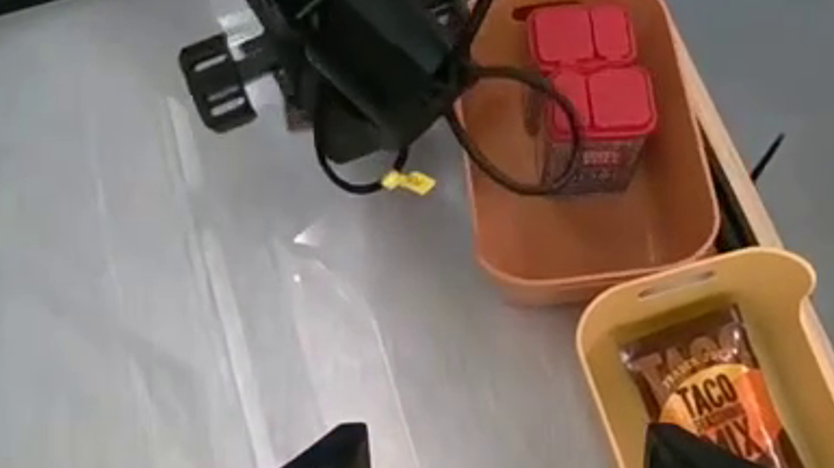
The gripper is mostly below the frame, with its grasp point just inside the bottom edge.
axial distance tip to the yellow bin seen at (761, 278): 30.6 cm.
the yellow bin left-right offset relative to the gripper: Right 17.6 cm.
